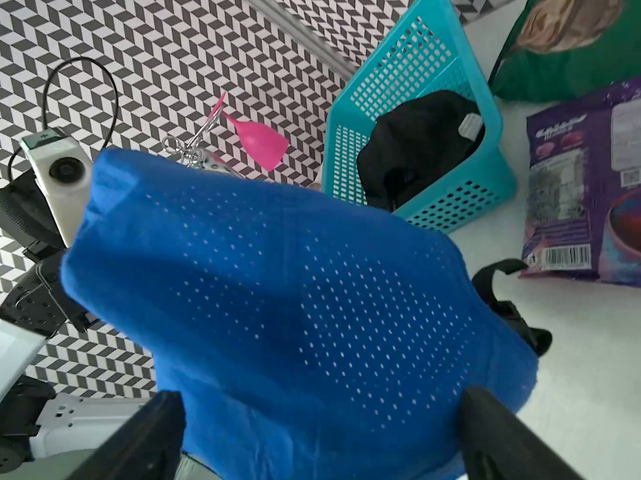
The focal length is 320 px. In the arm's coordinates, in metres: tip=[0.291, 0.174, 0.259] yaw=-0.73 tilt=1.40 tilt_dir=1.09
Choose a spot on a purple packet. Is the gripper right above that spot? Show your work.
Purple packet: pixel (629, 214)
Going straight down, the gripper lands at: (295, 397)
Offset right in the picture: about 0.097 m
Offset up in the picture: about 0.133 m
Picture right, in the arm's axes = (cos(yaw), sin(yaw)) = (cos(-0.73), sin(-0.73)) = (0.745, -0.667)
Picture up, in the arm's axes = (-sin(yaw), cos(yaw)) = (0.667, 0.745)
Move = offset right * picture right + offset up * picture up = 0.097 * (0.745, -0.667) + 0.133 * (0.667, 0.745) = (0.161, 0.034) m
Target = tip + move = (0.291, 0.174) + (0.161, 0.034) = (0.452, 0.208) m
Length of the move = sqrt(0.161^2 + 0.034^2) = 0.165 m
Lined up (within 0.02 m)? 0.165 >= 0.02, so no
